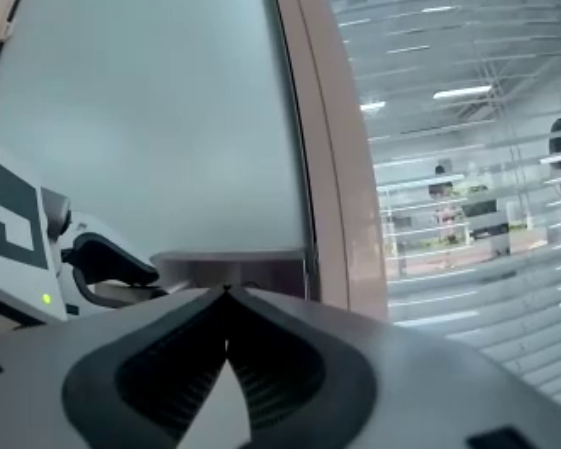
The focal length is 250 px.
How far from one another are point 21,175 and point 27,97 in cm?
54.8

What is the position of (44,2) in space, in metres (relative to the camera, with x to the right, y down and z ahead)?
(-0.641, -0.580, 0.337)

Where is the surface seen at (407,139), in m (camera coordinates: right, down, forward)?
(0.121, -0.073, 0.223)

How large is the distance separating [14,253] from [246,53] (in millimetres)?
298

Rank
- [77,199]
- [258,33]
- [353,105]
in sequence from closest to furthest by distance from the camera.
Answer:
1. [353,105]
2. [258,33]
3. [77,199]

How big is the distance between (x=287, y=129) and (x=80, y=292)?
0.234 m

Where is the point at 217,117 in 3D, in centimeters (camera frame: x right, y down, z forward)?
(-7.1, -12.2, 27.0)

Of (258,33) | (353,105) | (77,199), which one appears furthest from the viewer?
(77,199)

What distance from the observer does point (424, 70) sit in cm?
21.4

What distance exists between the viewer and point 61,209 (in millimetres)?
115

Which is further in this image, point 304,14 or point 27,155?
point 27,155

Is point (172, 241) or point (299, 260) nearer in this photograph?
point (299, 260)

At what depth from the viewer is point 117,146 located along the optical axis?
11.70 inches

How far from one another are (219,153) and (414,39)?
246 millimetres

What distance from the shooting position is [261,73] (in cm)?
25.7

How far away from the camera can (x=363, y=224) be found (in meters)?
0.225

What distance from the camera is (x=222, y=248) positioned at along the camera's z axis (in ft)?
0.910

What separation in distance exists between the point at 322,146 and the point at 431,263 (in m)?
0.146

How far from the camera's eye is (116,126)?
29.6 cm

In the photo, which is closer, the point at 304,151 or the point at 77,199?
the point at 304,151

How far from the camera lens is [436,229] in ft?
0.743

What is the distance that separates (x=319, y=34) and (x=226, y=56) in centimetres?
11.9

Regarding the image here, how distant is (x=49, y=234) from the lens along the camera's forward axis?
11.3cm
